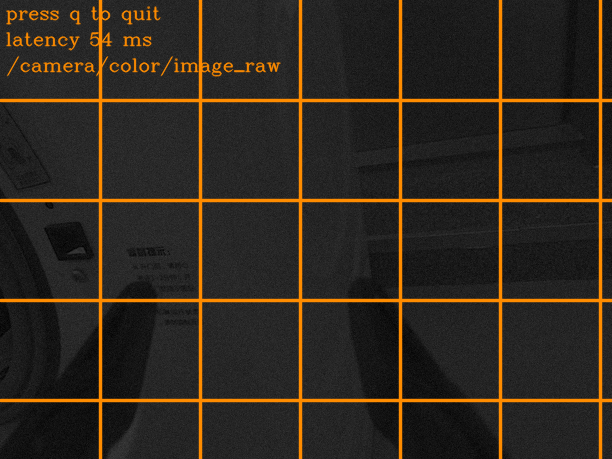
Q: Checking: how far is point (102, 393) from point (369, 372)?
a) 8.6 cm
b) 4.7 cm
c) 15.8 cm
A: b
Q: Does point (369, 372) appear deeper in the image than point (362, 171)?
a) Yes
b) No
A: b
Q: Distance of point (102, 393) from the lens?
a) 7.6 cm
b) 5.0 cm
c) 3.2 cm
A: a
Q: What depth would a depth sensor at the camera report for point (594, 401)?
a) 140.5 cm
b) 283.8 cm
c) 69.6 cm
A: c
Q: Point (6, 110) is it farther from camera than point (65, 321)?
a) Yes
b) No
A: b
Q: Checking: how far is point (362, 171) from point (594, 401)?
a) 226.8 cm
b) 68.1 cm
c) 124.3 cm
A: b
